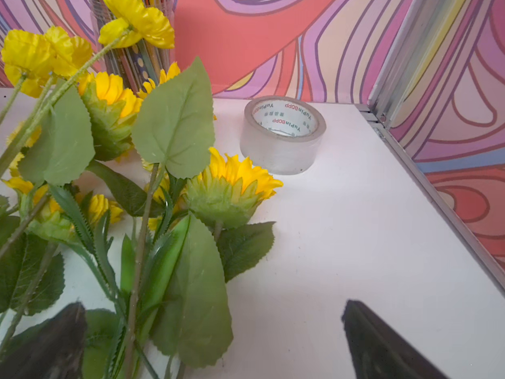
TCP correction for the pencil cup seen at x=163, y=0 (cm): left 5.5, then up 10.2
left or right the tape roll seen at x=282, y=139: right
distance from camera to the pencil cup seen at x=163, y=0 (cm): 26.8
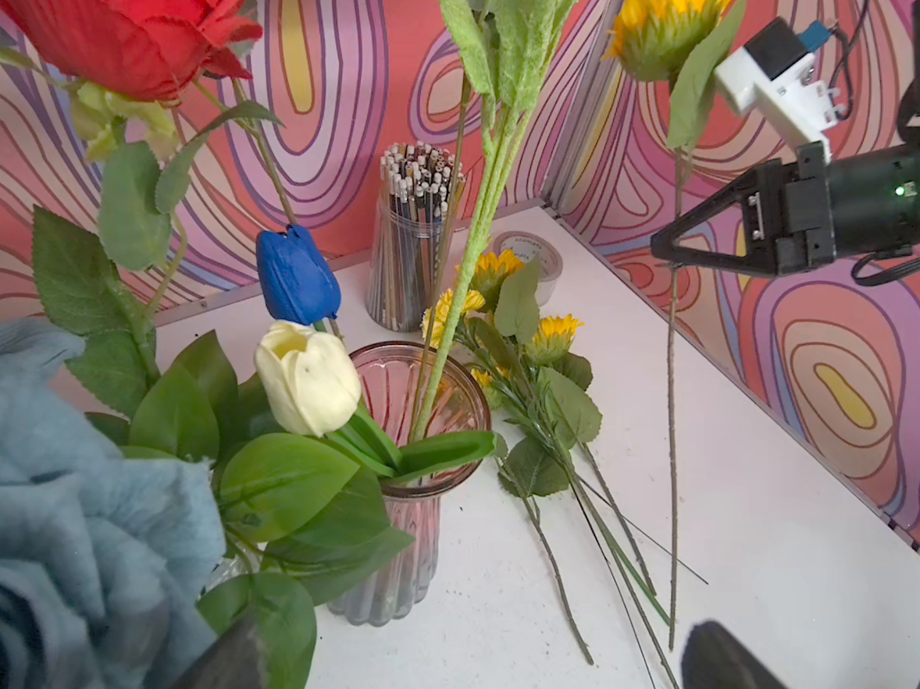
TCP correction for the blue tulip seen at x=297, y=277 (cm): left 7.4, then up 1.3
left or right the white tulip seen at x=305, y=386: left
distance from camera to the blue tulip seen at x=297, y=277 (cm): 22.6
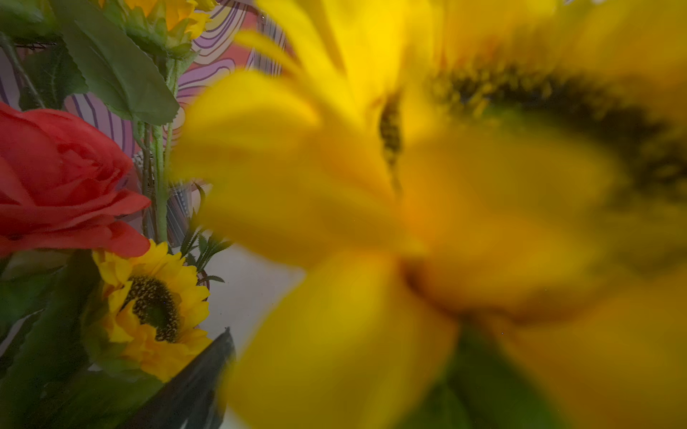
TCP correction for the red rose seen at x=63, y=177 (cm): left 12.8, then up 5.2
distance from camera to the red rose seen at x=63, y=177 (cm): 10.9
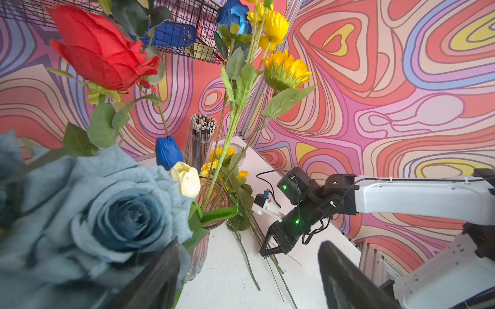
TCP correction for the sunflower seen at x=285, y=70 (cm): right 5.7, then up 7.2
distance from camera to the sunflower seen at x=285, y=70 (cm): 26.6
